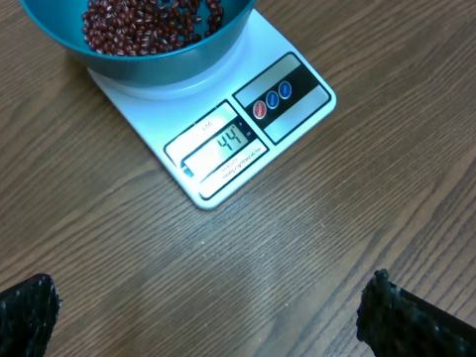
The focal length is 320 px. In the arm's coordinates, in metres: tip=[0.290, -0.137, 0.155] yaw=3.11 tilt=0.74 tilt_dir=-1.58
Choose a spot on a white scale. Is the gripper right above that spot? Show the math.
White scale: pixel (218, 122)
Spot straight below the gripper: (216, 280)
Error right in the picture ~ 0.001 m
Error up in the picture ~ 0.123 m
Picture right, in the arm's axes = (cos(yaw), sin(yaw)) = (cos(3.11), sin(3.11)) = (-1.000, 0.032)
Picture up, in the arm's axes = (-sin(yaw), cos(yaw)) = (-0.032, -1.000)
Move = error right * picture right + error up * picture up = 0.001 * (-1.000, 0.032) + 0.123 * (-0.032, -1.000) = (-0.005, -0.123) m
Target = tip + move = (0.290, -0.137) + (-0.005, -0.123) = (0.285, -0.260) m
Distance to move = sqrt((-0.005)**2 + (-0.123)**2) = 0.123 m
Lined up (within 0.02 m)? 0.123 >= 0.02, so no
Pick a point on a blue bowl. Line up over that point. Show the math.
Blue bowl: pixel (157, 69)
Spot straight below the gripper: (216, 280)
Error right in the picture ~ -0.038 m
Error up in the picture ~ 0.129 m
Picture right, in the arm's axes = (cos(yaw), sin(yaw)) = (cos(3.11), sin(3.11)) = (-1.000, 0.032)
Picture up, in the arm's axes = (-sin(yaw), cos(yaw)) = (-0.032, -1.000)
Move = error right * picture right + error up * picture up = -0.038 * (-1.000, 0.032) + 0.129 * (-0.032, -1.000) = (0.034, -0.130) m
Target = tip + move = (0.290, -0.137) + (0.034, -0.130) = (0.324, -0.267) m
Distance to move = sqrt(0.034**2 + (-0.130)**2) = 0.134 m
Lined up before moving (within 0.02 m)? 0.134 >= 0.02, so no
